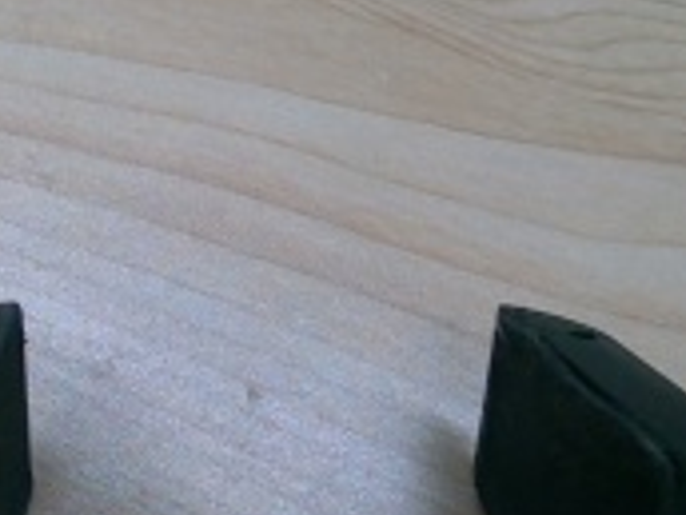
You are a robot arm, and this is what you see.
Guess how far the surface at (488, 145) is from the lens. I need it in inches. The camera sees the surface at (488, 145) at a depth of 5.6 inches.
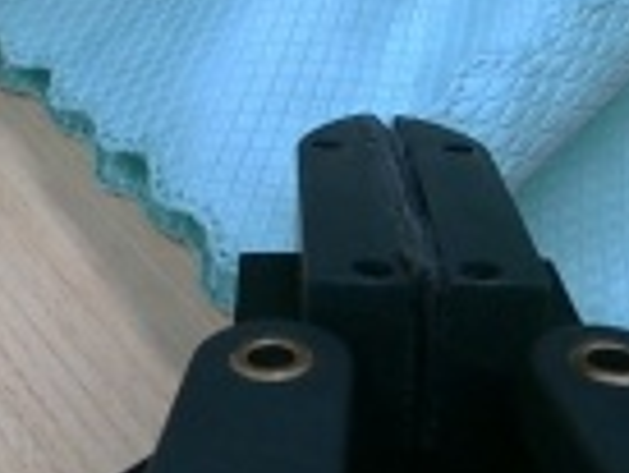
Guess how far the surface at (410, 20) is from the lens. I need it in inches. The camera sees the surface at (410, 20) at a depth of 6.6 inches.
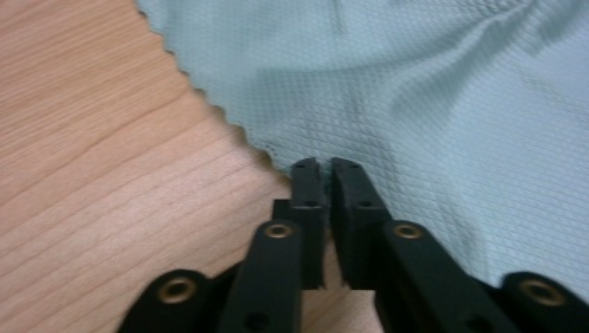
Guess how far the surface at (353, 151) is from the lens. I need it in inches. The camera sees the surface at (353, 151) at a depth of 4.0 inches.
